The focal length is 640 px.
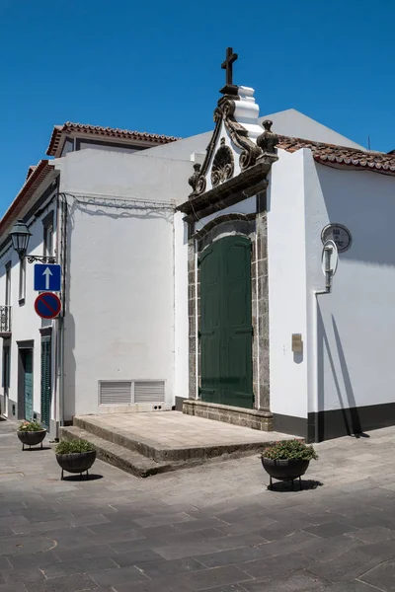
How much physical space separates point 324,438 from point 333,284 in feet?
7.62

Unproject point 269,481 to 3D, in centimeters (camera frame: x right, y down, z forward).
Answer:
(89, 230, 793)

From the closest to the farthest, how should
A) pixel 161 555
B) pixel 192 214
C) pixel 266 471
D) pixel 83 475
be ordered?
1. pixel 161 555
2. pixel 266 471
3. pixel 83 475
4. pixel 192 214

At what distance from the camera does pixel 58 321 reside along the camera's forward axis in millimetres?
13766

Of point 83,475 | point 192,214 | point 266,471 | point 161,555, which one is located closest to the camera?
point 161,555

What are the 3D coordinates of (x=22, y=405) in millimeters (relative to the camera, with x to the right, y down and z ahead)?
(-5397, 3360, 19641)

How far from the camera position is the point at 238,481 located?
8031 mm

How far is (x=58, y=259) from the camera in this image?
1391cm

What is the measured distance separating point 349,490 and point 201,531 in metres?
1.97

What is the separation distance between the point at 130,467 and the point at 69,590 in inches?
180

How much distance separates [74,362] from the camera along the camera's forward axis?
13.8 meters

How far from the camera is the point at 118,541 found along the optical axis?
5.68 m

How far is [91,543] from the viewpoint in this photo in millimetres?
5637

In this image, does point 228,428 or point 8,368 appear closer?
point 228,428

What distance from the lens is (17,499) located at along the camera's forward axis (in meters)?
7.68

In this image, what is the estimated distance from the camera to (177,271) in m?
14.6

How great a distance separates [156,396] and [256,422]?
4176 mm

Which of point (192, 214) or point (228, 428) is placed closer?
point (228, 428)

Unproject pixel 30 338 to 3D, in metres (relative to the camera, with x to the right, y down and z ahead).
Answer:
(-4.62, 1.18, 17.59)

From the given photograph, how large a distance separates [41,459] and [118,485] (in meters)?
3.44

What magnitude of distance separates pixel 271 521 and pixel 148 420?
22.1 feet

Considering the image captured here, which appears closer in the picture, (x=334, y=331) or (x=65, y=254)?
(x=334, y=331)

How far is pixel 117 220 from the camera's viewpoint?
14438mm
